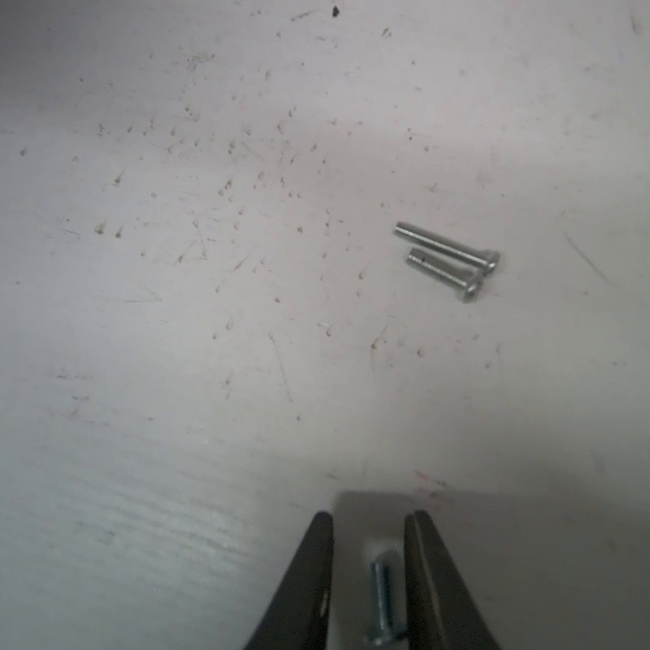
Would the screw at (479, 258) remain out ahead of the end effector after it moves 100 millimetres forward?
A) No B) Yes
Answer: A
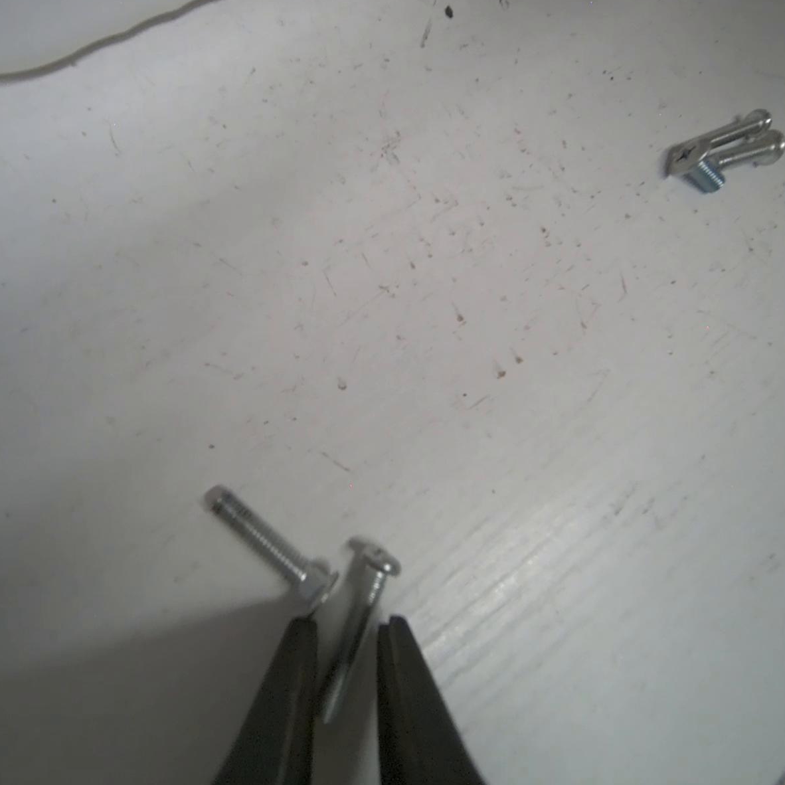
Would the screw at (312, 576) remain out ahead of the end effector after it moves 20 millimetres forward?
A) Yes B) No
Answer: B
